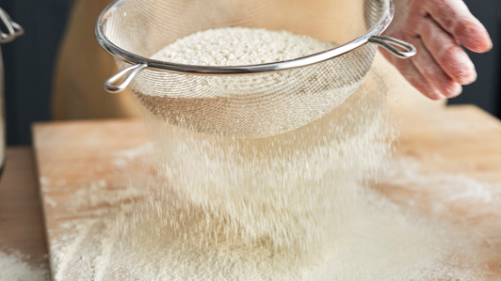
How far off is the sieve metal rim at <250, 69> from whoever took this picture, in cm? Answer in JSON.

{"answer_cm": 69.9}

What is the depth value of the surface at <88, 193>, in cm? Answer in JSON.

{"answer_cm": 86.0}

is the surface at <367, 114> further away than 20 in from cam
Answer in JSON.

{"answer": true}

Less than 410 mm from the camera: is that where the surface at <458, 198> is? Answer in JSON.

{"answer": false}

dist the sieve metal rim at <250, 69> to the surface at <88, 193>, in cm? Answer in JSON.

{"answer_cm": 23.6}

